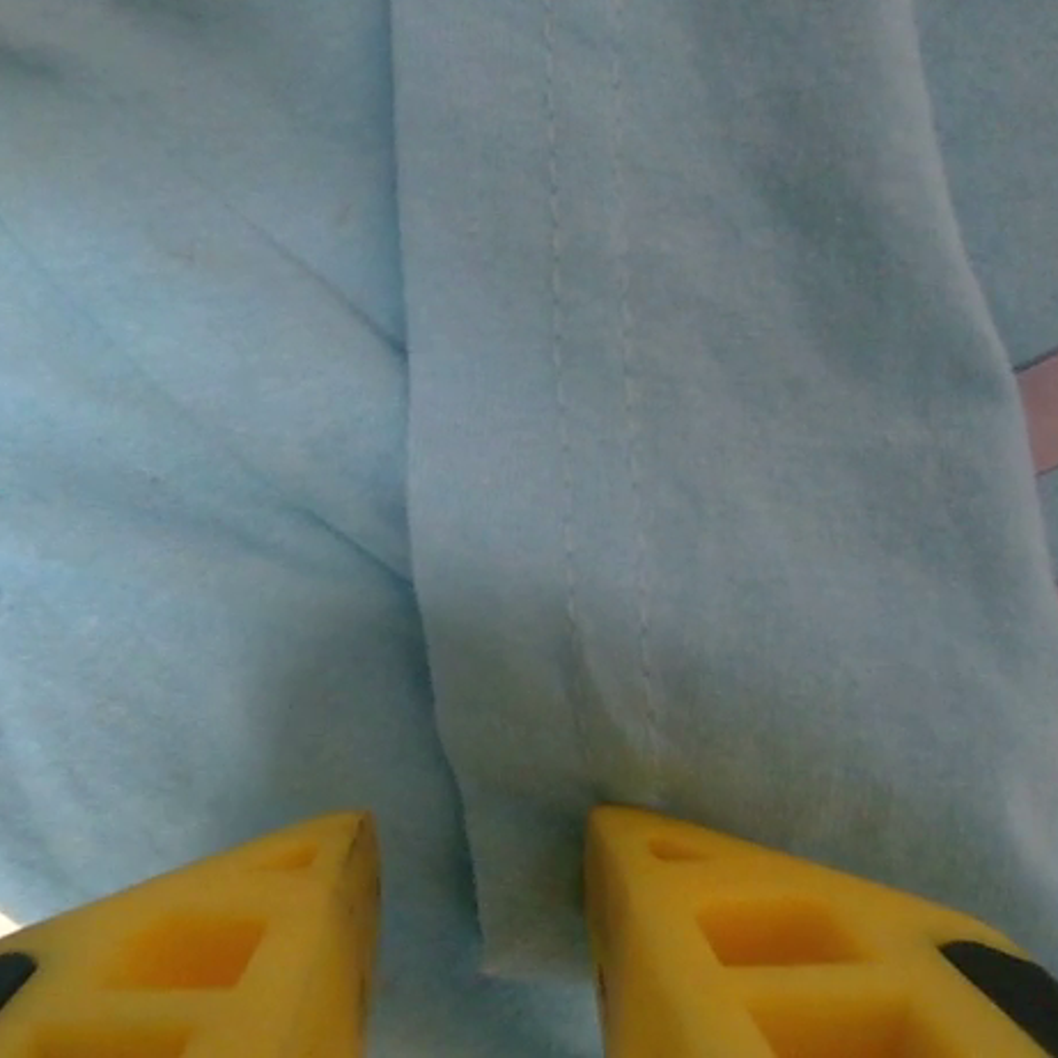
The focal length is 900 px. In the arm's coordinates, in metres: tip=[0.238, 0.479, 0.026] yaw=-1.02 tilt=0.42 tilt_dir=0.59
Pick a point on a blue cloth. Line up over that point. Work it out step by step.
Blue cloth: pixel (430, 391)
Spot straight below the gripper: (481, 847)
Offset right in the picture ≈ -0.006 m
Offset up in the picture ≈ 0.048 m
Picture right, in the arm's axes = (cos(yaw), sin(yaw)) = (cos(-1.02), sin(-1.02)) = (0.523, -0.852)
Picture up, in the arm's axes = (-sin(yaw), cos(yaw)) = (0.852, 0.523)
Move = offset right * picture right + offset up * picture up = -0.006 * (0.523, -0.852) + 0.048 * (0.852, 0.523) = (0.038, 0.030) m
Target = tip + move = (0.238, 0.479) + (0.038, 0.030) = (0.276, 0.509) m
Distance to move = sqrt(0.038^2 + 0.030^2) = 0.048 m
Already lined up (within 0.02 m)? 0.048 >= 0.02, so no
